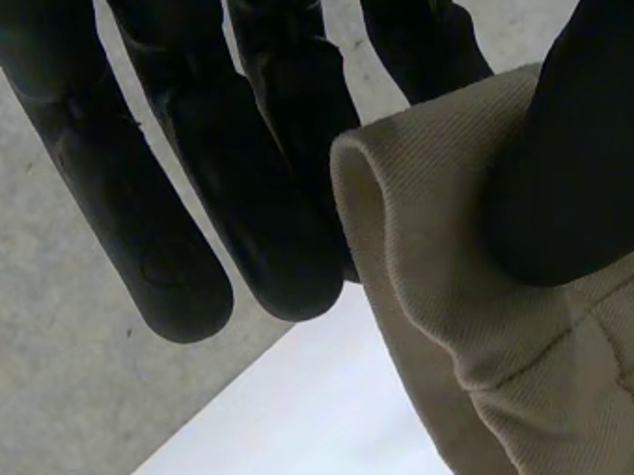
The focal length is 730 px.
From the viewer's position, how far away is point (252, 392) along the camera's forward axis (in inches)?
25.33

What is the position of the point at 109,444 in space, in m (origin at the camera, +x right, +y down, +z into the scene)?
(-0.192, 0.192, 0.674)

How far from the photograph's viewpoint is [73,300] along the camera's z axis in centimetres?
66.4

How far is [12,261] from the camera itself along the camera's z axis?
64.8cm

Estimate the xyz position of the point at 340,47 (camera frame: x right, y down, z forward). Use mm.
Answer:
(24, -182, 733)

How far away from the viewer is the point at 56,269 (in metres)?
0.660

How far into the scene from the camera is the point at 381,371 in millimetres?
532

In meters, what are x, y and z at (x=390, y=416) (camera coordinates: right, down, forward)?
(0.049, 0.120, 0.479)

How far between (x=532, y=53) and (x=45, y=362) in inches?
22.90

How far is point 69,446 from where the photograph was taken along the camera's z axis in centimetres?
66.5

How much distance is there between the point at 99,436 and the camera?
2.206 ft

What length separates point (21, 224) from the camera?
0.651 metres

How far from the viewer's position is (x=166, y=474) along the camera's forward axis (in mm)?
619
